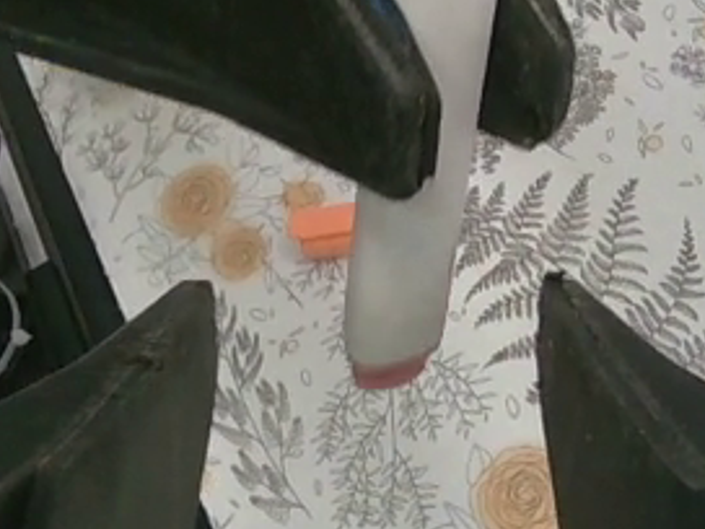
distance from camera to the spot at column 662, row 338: 40 centimetres
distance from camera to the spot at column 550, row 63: 11 centimetres
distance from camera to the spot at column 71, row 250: 51 centimetres
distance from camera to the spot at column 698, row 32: 45 centimetres
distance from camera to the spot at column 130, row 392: 10 centimetres
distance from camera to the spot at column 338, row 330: 45 centimetres
